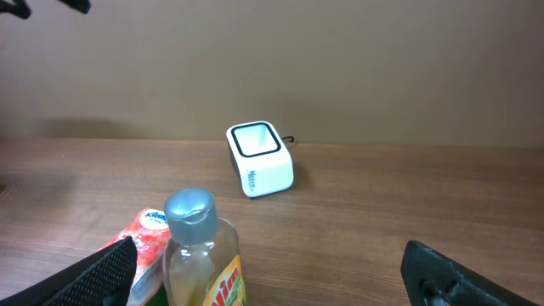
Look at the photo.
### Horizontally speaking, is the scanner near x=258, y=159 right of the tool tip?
No

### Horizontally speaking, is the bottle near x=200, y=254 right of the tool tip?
No

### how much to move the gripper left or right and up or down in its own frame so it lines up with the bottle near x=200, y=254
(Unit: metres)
Go 0.044 m left and 0.059 m down.

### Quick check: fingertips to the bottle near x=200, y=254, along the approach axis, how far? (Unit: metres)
0.059 m from the fingertips.

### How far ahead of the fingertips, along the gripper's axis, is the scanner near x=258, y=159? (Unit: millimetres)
Approx. 329 mm.

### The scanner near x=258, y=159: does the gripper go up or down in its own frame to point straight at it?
It's down in the gripper's frame.

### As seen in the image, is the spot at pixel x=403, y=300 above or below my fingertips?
In the image, the spot at pixel x=403, y=300 is below the fingertips.

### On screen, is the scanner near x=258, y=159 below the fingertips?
No.

